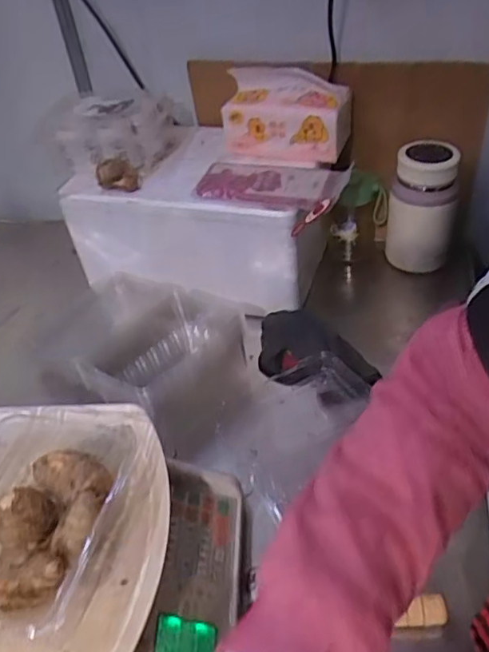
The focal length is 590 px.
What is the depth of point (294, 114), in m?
0.755
